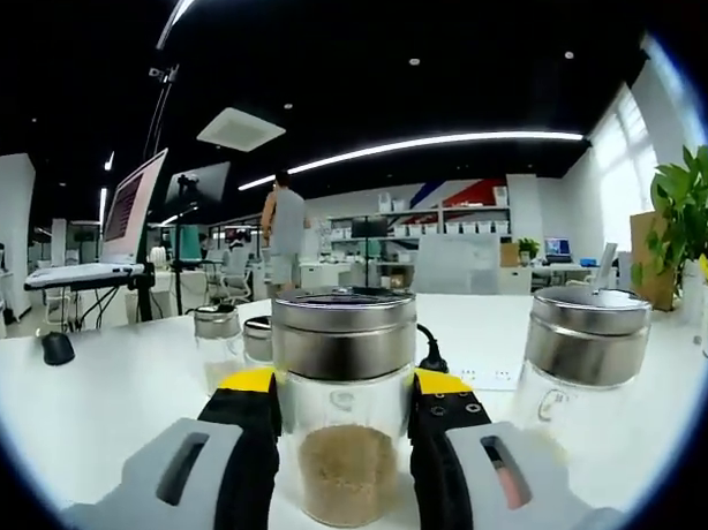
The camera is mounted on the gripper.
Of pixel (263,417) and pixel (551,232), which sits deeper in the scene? pixel (551,232)
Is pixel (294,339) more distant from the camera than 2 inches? Yes.
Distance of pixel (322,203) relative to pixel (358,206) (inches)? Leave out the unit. 33.4
